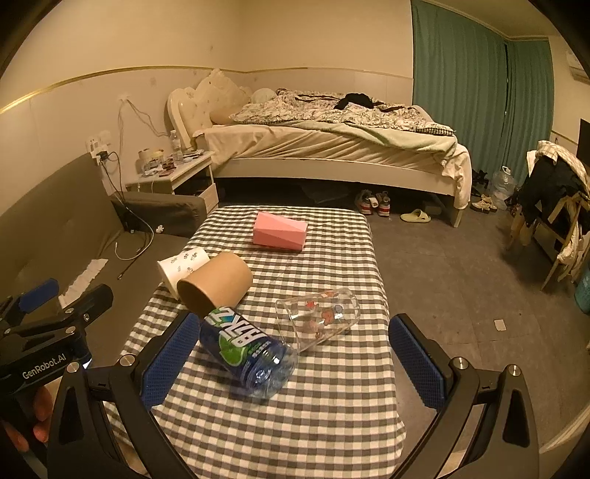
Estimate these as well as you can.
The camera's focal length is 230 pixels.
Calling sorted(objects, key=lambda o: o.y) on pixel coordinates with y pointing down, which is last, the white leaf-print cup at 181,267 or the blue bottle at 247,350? the blue bottle
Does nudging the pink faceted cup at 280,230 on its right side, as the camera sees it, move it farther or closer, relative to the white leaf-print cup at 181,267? closer
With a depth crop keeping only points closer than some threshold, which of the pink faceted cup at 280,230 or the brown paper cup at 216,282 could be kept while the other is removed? the brown paper cup
